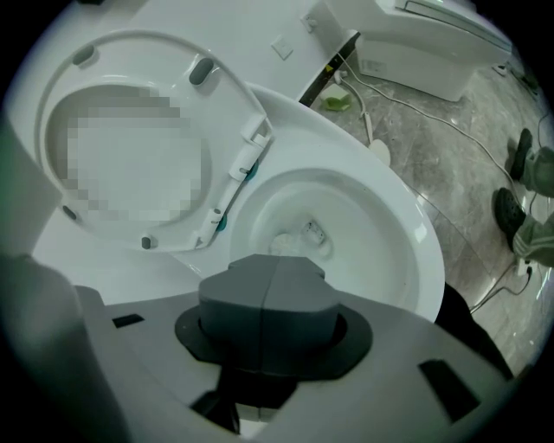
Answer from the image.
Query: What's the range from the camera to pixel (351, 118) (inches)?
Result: 19.3
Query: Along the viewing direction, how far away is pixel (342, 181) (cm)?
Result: 19.1
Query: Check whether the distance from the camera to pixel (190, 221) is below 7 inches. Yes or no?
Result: no
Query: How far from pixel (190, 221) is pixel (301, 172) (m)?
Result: 0.241
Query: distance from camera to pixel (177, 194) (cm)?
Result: 20.2
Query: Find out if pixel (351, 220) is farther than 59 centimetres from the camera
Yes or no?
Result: no
